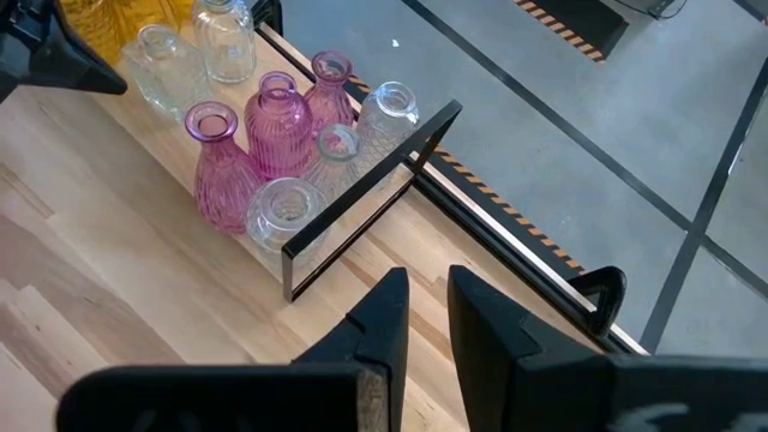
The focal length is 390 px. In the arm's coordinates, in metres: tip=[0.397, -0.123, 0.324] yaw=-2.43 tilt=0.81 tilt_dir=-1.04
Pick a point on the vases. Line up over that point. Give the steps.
Vases: at (279, 120)
Spot straight below the gripper: (342, 364)
Gap right in the picture ≈ -0.075 m
Gap up in the picture ≈ 0.185 m
Picture right, in the arm's axes = (cos(yaw), sin(yaw)) = (cos(-2.43), sin(-2.43)) = (-0.757, -0.653)
Picture up, in the arm's axes = (-sin(yaw), cos(yaw)) = (0.653, -0.757)
Move = gap right × picture right + gap up × picture up = -0.075 × (-0.757, -0.653) + 0.185 × (0.653, -0.757) = (0.178, -0.091) m
New position = tip + move = (0.397, -0.123) + (0.178, -0.091) = (0.575, -0.214) m
Length of the move = √(0.178² + (-0.091)²) = 0.200 m
Lined up already (within 0.02 m)? 0.200 ≥ 0.02, so no
